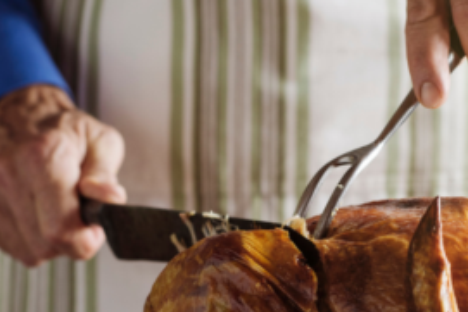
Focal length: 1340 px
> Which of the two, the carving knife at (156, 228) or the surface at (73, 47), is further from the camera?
The surface at (73, 47) is deeper.
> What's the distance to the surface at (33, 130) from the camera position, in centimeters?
Around 100.2 cm.
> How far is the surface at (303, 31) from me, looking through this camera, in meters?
Roughly 1.020 m from the viewpoint.
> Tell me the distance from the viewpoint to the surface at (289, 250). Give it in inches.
I'd say 30.5 in.
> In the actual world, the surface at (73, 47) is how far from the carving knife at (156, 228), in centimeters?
Somewhere around 25.6 cm.
